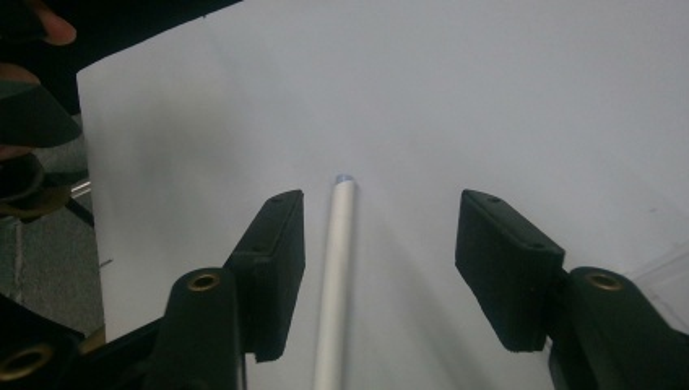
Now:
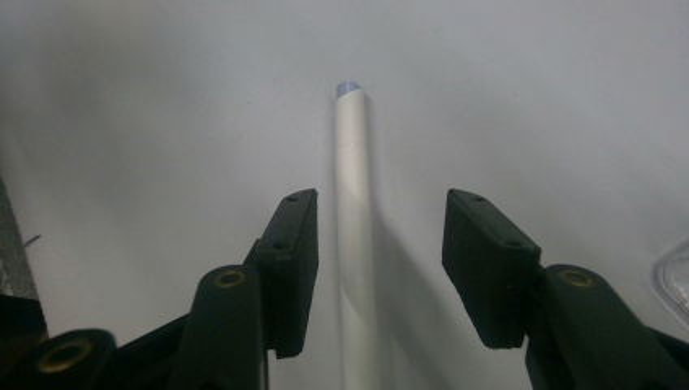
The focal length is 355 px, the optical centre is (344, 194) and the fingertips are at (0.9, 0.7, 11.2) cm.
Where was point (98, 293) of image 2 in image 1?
[146, 309]
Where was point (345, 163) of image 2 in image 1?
[335, 229]
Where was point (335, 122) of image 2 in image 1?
[332, 201]
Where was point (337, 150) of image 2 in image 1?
[330, 220]
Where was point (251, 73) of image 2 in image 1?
[278, 161]
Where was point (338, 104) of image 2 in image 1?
[336, 189]
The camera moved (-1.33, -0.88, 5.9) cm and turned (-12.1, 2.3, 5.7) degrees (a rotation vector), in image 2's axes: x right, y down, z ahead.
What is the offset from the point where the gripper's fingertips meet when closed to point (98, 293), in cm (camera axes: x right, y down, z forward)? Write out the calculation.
In image 1: (146, 309)
Lens distortion: small
With the camera's turn undone = (146, 309) rotated by (12.1, -2.3, -5.7) degrees = (146, 251)
Shift in x = 146 − 98 = 48 px
Pixels from centre = 146 − 344 = -198 px
Depth = (focal length × move right − pixels from centre × move ahead) ÷ shift = (355 × (-1.33) − (-198) × 5.9) ÷ 48 = (-472.15 − (-1168.2)) ÷ 48 = 696.05 ÷ 48 = 14.5 cm
Right of the camera ≈ -10.2 cm
Down from the camera ≈ 4.1 cm
From the fingertips = (right, down, depth) − fingertips = (-10.2, 4.1, 14.5) − (0.9, 0.7, 11.2) = (-11.1, 3.4, 3.3) cm
Between the fingers? no
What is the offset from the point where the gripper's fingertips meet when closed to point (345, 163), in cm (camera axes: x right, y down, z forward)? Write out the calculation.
In image 1: (335, 229)
Lens distortion: small
With the camera's turn undone = (335, 229) rotated by (12.1, -2.3, -5.7) degrees = (320, 155)
Shift in x = 320 − 345 = -25 px
Pixels from centre = 320 − 344 = -24 px
Depth = (focal length × move right − pixels from centre × move ahead) ÷ shift = (355 × (-1.33) − (-24) × 5.9) ÷ (-25) = (-472.15 − (-141.6)) ÷ (-25) = -330.55 ÷ (-25) = 13.2 cm
Right of the camera = (x − centre x) × depth ÷ focal length = (345 − 344) × 13.2 ÷ 355 = 0.0 cm
Down from the camera = (y − centre y) × depth ÷ focal length = (163 − 194) × 13.2 ÷ 355 = -1.2 cm
From the fingertips = (right, down, depth) − fingertips = (0.0, -1.2, 13.2) − (0.9, 0.7, 11.2) = (-0.9, -1.9, 2.0) cm
Between the fingers? no
